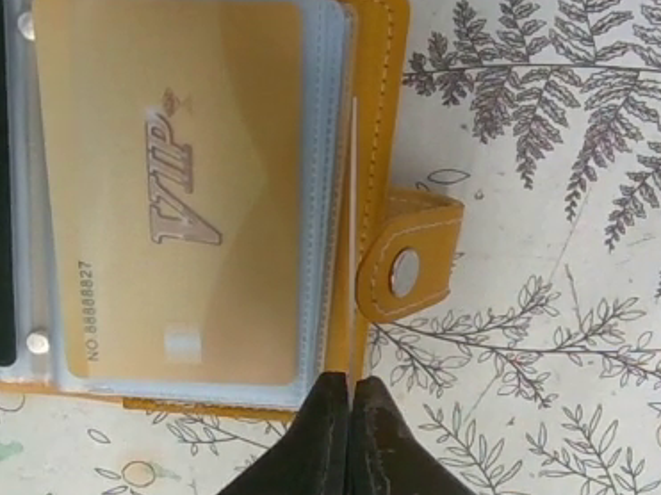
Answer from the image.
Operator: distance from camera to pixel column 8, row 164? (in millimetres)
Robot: Close to 172 millimetres.
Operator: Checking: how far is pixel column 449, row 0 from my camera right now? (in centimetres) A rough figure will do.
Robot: Maybe 17 centimetres.
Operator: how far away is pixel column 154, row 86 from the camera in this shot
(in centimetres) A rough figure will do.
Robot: It's roughly 16 centimetres from the lens.
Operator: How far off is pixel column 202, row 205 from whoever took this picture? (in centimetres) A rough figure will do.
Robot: 17 centimetres.
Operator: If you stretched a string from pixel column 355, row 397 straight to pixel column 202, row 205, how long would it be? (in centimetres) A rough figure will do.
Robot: It comes to 6 centimetres.
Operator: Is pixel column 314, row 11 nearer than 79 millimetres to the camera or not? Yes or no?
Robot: no
